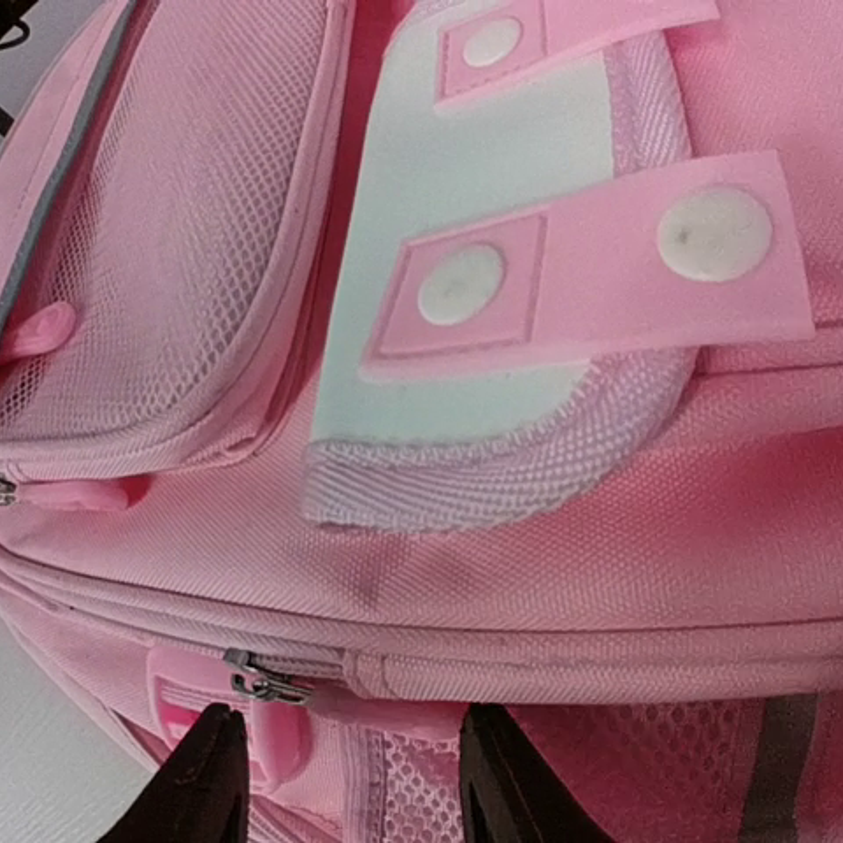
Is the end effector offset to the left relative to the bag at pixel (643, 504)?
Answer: Yes
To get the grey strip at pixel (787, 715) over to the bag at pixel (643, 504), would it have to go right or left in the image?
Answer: left
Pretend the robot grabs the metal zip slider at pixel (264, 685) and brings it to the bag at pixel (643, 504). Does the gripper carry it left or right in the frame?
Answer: right
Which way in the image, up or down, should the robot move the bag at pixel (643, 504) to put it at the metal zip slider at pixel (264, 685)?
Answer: down
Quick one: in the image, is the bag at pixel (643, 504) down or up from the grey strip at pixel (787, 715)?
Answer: up
